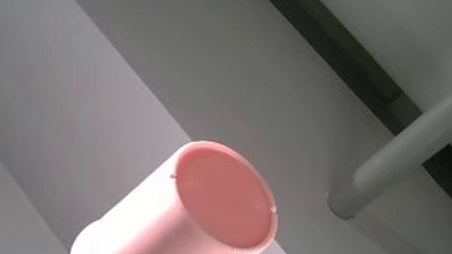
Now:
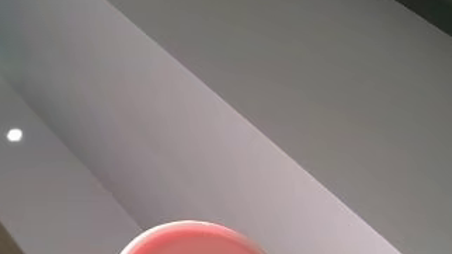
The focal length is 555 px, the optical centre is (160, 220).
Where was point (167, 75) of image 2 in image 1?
[74, 26]
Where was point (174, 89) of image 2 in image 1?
[78, 41]
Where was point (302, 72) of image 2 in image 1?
[197, 52]
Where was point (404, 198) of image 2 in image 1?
[266, 177]
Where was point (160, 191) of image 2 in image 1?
[37, 137]
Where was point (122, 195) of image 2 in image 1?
out of view
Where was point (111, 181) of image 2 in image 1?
out of view
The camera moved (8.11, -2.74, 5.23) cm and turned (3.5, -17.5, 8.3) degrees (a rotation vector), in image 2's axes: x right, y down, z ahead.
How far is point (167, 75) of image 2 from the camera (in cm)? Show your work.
Match in image 1: (74, 26)
Lens distortion: small
With the camera's turn undone = (74, 26) rotated by (-3.5, 17.5, -8.3) degrees = (220, 66)
Disparity in x = 220 - 167 = 53 px
Pixels from centre = 220 - 160 = 60 px
Depth = (focal length * move right - pixels from centre * move ahead) / disparity = (555 * 8.11 - 60 * 5.23) / 53 = (4501.05 - 313.8) / 53 = 4187.25 / 53 = 79.0 cm
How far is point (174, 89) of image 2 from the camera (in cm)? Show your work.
Match in image 1: (78, 41)
Lens distortion: small
With the camera's turn undone = (78, 41) rotated by (-3.5, 17.5, -8.3) degrees = (226, 80)
Disparity in x = 226 - 174 = 52 px
Pixels from centre = 226 - 160 = 66 px
Depth = (focal length * move right - pixels from centre * move ahead) / disparity = (555 * 8.11 - 66 * 5.23) / 52 = (4501.05 - 345.18) / 52 = 4155.87 / 52 = 79.9 cm
